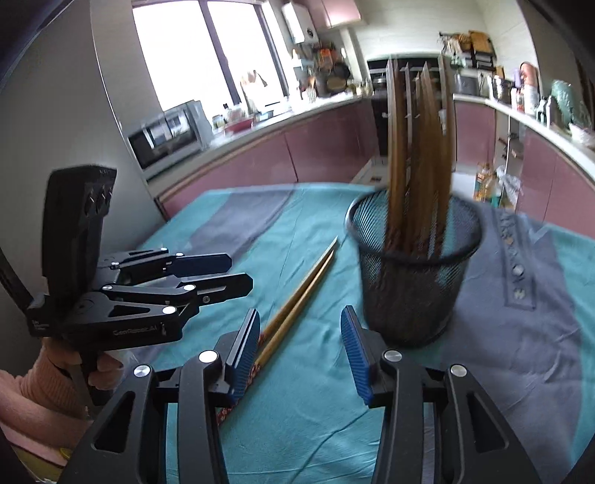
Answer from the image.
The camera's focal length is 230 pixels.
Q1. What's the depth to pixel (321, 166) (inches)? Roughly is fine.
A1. That's 56 inches.

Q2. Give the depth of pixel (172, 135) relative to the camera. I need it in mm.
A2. 743 millimeters, roughly.

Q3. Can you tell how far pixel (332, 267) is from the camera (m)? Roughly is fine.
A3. I'd say 0.24 meters.

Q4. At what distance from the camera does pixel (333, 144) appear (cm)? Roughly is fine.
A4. Maybe 152 centimeters.

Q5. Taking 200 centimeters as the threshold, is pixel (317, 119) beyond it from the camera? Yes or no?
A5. no

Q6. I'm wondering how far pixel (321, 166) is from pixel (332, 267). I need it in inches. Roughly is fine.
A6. Estimated: 52 inches.

